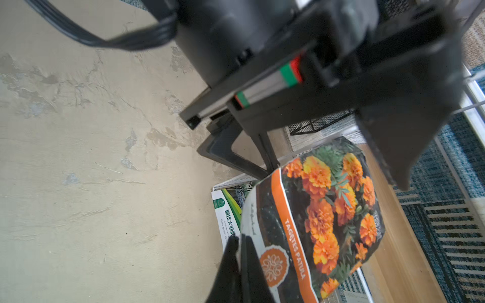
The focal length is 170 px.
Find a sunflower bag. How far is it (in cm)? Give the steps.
Position in the image: (312, 222)
Endpoints: (287, 163), (344, 279)
Apparent size = √((344 − 287)² + (279 − 163)²) = 129 px
Physical size ≈ 10.0 cm
Distance = focal length × physical size / apparent size = 170 × 10.0 / 129 = 13.2 cm
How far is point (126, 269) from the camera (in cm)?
24.7
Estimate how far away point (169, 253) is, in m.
0.285
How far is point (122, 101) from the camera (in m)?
0.320
